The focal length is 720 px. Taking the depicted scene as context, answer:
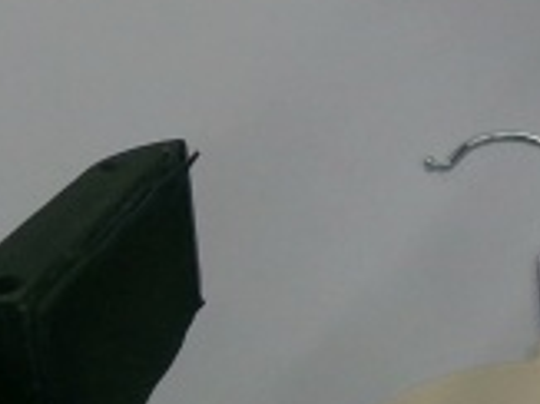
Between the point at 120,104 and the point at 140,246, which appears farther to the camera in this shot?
the point at 120,104

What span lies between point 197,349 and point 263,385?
0.074 feet

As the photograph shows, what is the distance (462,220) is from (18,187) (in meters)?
0.146

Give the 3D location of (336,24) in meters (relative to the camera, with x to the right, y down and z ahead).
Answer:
(0.026, -0.070, 0.280)

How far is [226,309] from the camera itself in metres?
0.216

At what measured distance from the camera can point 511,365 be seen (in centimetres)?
18.7

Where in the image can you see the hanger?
(538, 395)

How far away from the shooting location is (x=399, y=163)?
0.236 metres

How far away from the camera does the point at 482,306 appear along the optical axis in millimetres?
201

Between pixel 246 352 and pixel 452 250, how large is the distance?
0.216ft

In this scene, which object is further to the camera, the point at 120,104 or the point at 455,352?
the point at 120,104

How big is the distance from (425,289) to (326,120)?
2.92 inches

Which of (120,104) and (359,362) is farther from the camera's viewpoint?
(120,104)

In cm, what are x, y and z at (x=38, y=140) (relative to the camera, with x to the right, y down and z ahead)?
(-7.8, -2.2, 26.8)

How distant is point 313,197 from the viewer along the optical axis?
23.3 centimetres

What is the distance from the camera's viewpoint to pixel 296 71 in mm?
268

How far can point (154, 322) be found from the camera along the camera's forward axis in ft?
0.289

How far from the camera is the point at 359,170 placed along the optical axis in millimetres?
237
